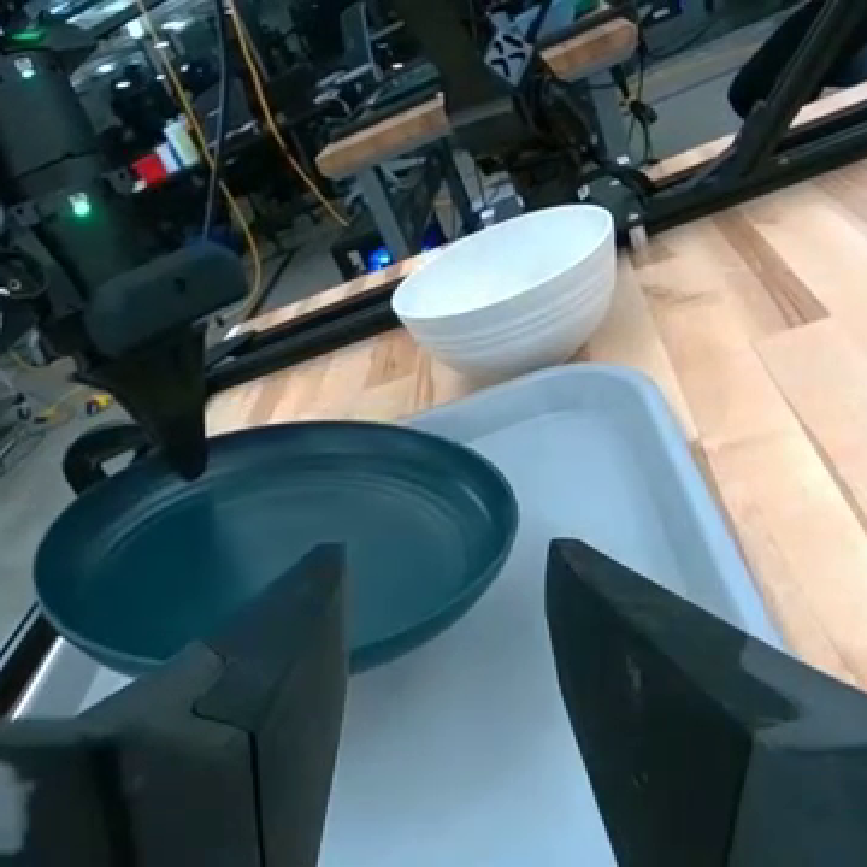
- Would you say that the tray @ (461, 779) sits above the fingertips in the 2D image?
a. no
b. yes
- a
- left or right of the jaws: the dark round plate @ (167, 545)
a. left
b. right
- a
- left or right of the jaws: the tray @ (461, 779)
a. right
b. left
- a
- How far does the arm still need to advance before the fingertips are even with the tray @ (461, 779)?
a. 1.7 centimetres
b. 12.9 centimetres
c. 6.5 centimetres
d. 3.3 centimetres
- b
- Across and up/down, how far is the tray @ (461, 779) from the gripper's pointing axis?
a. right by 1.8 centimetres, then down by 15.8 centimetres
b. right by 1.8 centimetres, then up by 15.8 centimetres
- a
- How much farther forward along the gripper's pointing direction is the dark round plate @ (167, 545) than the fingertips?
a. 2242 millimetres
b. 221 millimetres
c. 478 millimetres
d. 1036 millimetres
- b
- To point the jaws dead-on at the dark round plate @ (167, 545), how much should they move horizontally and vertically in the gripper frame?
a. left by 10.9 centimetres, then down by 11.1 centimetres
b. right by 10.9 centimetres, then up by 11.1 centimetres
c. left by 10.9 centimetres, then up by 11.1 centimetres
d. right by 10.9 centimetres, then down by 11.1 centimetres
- a
